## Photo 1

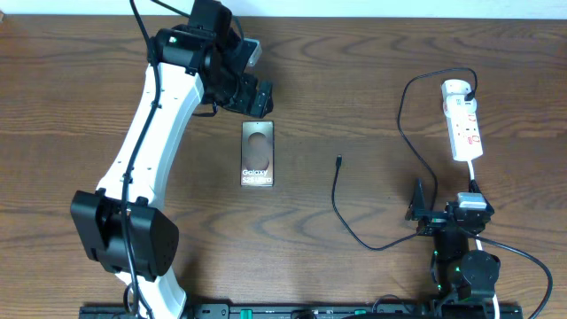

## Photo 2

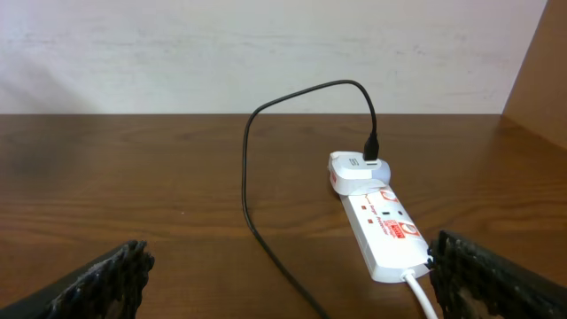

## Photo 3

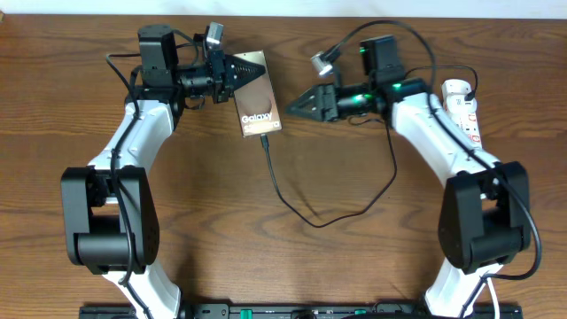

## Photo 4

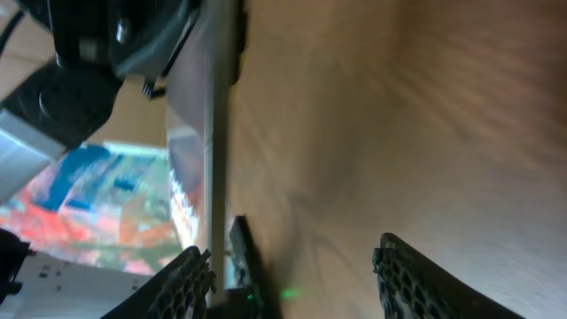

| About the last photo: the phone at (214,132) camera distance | 0.100 m |
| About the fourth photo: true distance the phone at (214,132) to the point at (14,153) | 0.213 m |
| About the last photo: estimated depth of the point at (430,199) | 0.256 m |
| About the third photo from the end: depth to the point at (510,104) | 0.633 m |
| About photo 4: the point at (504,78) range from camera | 0.213 m |
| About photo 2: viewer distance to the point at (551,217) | 0.360 m |
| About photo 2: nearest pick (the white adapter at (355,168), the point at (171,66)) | the white adapter at (355,168) |
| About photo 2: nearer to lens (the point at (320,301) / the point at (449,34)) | the point at (320,301) |
